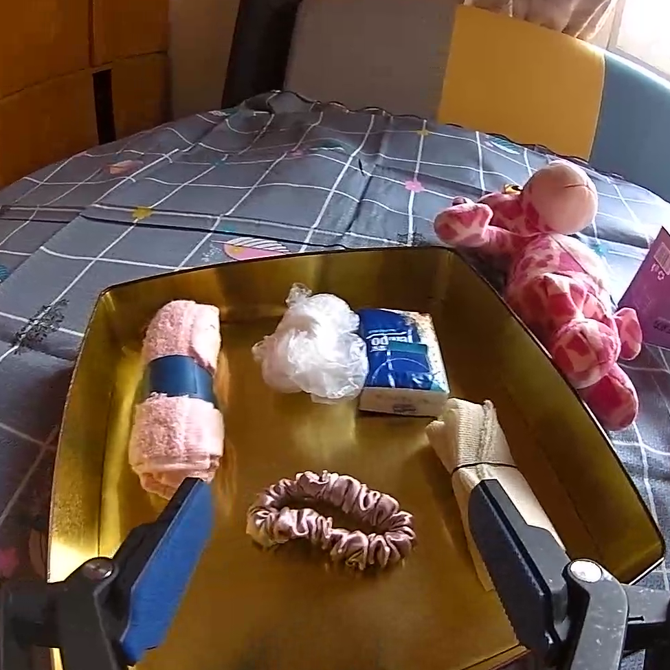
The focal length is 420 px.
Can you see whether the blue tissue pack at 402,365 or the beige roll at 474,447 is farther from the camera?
the blue tissue pack
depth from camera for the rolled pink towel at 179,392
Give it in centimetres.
22.3 cm
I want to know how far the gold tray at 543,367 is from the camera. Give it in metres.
0.240 m
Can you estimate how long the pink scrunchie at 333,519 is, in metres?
0.083 m
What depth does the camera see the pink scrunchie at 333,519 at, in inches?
8.1 in
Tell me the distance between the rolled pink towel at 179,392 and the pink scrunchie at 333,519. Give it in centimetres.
10.9 cm
